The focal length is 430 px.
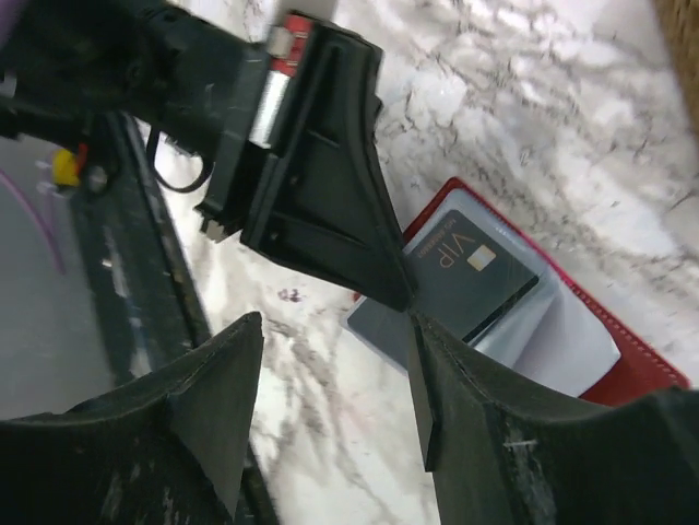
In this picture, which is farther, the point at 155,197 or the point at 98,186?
the point at 98,186

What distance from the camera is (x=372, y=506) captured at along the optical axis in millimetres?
270

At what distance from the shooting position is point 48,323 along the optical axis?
0.53 meters

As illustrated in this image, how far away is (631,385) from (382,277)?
0.13 metres

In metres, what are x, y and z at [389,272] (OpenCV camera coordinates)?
(0.017, 0.003, 0.203)

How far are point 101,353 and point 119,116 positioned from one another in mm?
265

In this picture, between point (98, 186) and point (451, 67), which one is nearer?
point (451, 67)

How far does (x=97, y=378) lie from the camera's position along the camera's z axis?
453 mm

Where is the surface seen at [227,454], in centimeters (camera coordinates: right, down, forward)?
(-3.2, 4.8, 10.8)

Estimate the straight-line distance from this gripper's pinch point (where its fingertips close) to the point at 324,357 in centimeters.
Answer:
16.0

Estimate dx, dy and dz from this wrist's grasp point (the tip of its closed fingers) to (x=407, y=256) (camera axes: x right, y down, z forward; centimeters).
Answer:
(3.2, -2.4, 5.8)

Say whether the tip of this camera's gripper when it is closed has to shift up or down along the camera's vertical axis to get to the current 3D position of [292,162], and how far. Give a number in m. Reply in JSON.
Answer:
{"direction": "up", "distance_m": 0.063}

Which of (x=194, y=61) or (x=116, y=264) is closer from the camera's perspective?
(x=194, y=61)

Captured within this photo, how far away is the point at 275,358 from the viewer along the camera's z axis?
0.33m

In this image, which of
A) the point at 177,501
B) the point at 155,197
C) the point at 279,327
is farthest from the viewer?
the point at 155,197

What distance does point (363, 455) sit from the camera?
278 millimetres

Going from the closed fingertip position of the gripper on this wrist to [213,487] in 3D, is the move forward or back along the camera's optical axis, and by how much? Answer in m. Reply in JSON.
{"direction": "back", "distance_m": 0.052}

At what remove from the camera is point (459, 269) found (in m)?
0.20

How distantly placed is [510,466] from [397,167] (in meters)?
0.25

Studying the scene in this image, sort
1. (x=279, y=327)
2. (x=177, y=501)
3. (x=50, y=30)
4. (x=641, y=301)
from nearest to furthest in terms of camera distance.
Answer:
(x=177, y=501) < (x=50, y=30) < (x=641, y=301) < (x=279, y=327)

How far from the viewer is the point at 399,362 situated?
0.23 meters

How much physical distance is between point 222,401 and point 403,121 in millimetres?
232

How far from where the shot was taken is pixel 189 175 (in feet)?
1.33

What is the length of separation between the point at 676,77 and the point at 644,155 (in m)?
0.04

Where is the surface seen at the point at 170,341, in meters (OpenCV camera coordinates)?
(-0.169, 0.071, 0.396)

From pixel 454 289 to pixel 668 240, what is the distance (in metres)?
0.10

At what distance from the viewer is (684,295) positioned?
0.20m
